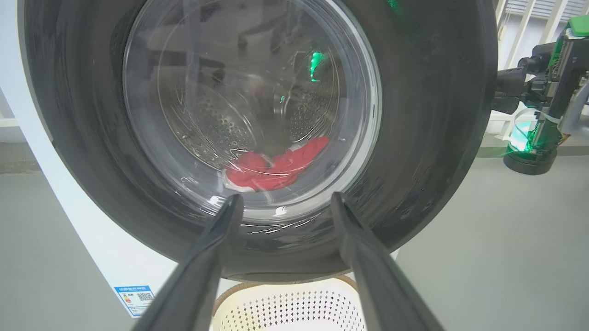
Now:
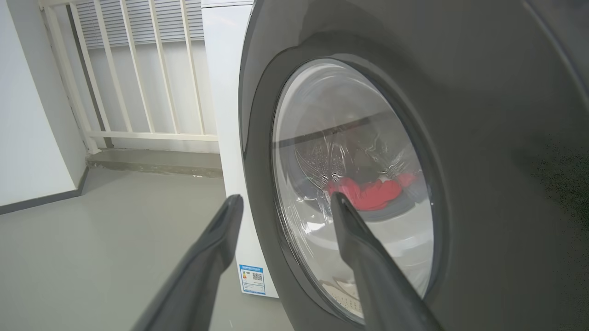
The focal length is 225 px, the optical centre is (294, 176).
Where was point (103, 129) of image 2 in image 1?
out of view
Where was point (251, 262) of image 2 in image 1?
[130, 282]
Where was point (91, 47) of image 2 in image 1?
out of view
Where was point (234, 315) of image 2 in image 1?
out of view
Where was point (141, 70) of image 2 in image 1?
out of view
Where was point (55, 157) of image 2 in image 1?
out of view
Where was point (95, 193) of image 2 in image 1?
out of view
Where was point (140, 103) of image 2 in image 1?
out of view
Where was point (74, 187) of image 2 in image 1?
out of view
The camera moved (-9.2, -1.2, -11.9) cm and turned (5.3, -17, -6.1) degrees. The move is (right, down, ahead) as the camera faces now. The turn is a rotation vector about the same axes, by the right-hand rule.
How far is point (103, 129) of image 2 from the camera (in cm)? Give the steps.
In image 1: out of view, so can't triangulate
Depth by eye ≈ 156.6 cm
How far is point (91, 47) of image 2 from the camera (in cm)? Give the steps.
In image 1: out of view, so can't triangulate
Depth by eye ≈ 128.6 cm
